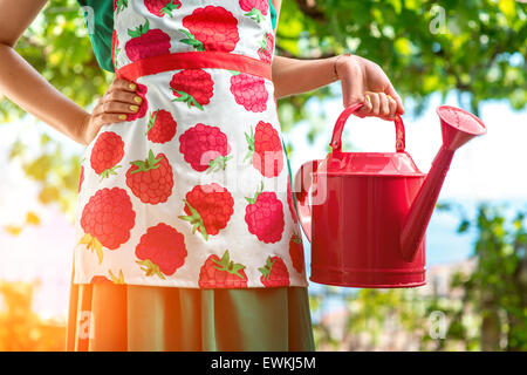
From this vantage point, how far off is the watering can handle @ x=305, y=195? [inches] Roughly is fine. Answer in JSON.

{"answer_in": 59}

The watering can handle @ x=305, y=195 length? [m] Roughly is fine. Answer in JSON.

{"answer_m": 0.14}

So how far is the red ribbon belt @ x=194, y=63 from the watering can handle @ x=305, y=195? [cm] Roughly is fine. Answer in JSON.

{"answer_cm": 31}

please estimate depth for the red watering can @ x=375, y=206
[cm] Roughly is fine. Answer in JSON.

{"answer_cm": 140}

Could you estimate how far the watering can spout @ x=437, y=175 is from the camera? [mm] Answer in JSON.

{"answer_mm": 1378}

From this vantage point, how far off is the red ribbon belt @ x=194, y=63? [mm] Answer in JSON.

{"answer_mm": 1401}

